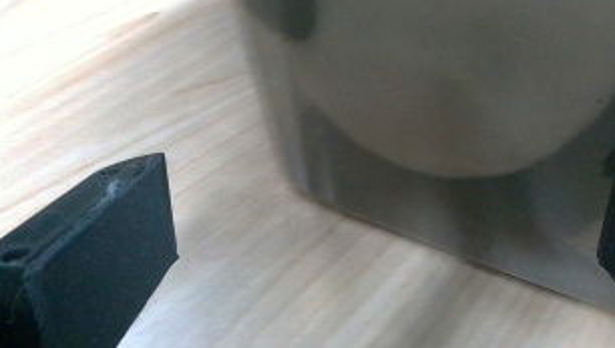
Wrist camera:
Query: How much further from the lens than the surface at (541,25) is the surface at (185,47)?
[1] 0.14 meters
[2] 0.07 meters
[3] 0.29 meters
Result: 1
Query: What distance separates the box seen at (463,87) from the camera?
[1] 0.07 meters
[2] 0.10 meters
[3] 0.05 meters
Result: 2
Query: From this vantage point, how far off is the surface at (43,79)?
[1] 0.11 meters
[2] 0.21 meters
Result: 2
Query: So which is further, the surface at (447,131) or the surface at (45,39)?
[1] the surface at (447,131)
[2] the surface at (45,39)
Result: 2
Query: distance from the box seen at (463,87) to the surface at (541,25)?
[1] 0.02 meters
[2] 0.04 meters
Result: 1
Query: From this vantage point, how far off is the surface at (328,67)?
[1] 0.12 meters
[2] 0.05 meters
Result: 1
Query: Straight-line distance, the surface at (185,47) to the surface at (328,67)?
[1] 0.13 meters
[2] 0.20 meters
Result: 1
